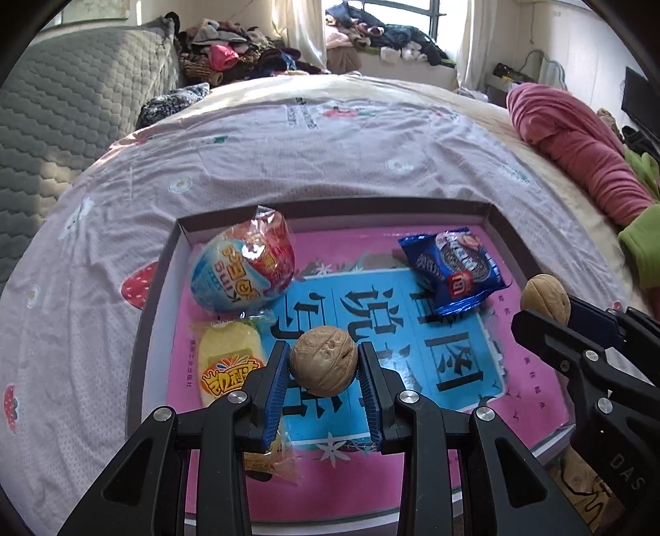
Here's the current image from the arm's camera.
Would pulling the walnut toward the blue cookie packet seen at (454, 268) mean dragging it to the right in the image? Yes.
If the robot visits the blue cookie packet seen at (454, 268) first and then the yellow snack packet seen at (227, 363), which way does it travel between them, left or right? Left.
Would lifting the yellow snack packet seen at (227, 363) straight up in the picture leave it on the right side of the image? No.
In a smallest-to-largest lineup, would putting the walnut after the blue cookie packet seen at (454, 268) be a mistake? Yes.
